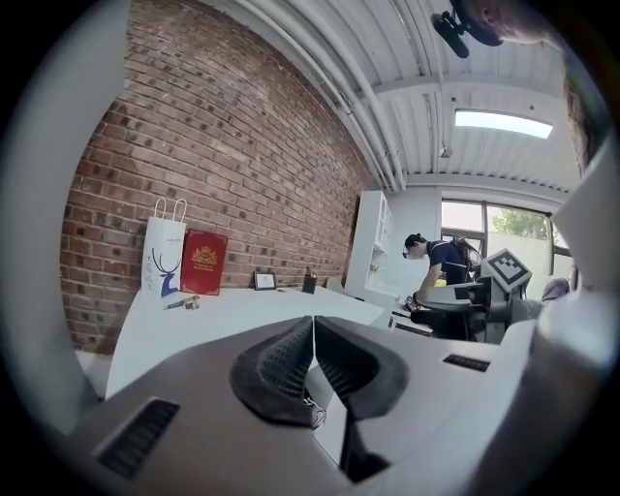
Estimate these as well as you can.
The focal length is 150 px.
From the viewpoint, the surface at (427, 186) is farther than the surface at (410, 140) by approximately 0.6 m.
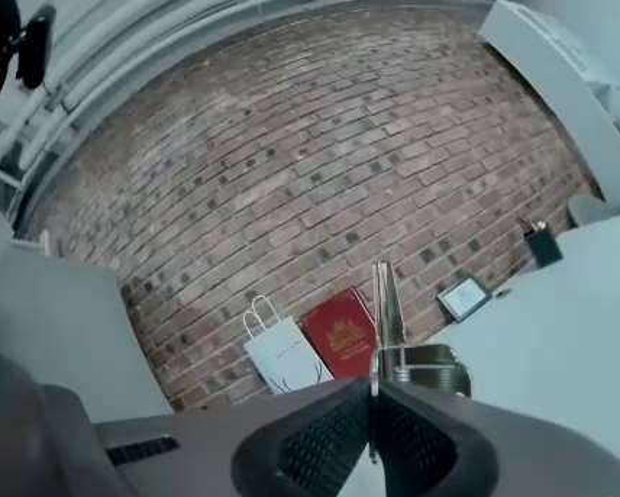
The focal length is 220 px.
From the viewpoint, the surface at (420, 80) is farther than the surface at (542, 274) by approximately 0.4 m.
